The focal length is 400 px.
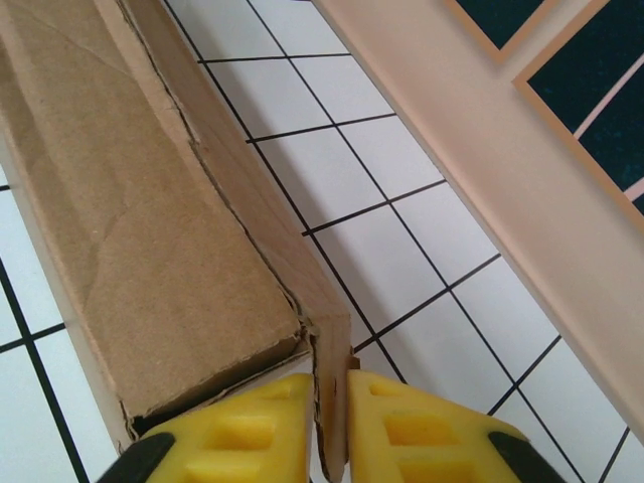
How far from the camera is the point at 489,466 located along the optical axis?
5.5cm

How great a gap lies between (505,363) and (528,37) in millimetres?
307

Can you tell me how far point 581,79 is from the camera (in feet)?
1.169

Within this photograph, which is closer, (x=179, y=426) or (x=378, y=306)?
(x=179, y=426)

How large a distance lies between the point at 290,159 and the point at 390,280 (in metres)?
0.141

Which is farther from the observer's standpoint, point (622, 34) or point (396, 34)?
point (396, 34)

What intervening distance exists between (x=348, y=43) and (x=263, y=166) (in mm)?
266

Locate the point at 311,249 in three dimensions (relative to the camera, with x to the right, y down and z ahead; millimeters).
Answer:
(-8, 3, 323)

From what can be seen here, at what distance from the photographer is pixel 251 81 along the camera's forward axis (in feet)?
1.284

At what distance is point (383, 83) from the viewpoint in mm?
496

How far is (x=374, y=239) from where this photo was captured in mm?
357

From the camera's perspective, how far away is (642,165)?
34.2 centimetres

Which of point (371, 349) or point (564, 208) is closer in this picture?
point (371, 349)

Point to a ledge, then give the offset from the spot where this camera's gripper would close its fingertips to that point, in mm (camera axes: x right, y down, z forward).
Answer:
(524,171), offset (212, -113, 324)

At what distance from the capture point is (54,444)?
19.8 centimetres

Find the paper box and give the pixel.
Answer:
(131, 211)

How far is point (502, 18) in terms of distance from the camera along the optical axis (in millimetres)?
389

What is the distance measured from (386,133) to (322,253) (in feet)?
0.622

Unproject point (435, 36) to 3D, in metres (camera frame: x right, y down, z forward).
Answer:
(0.128, -0.236, 0.445)
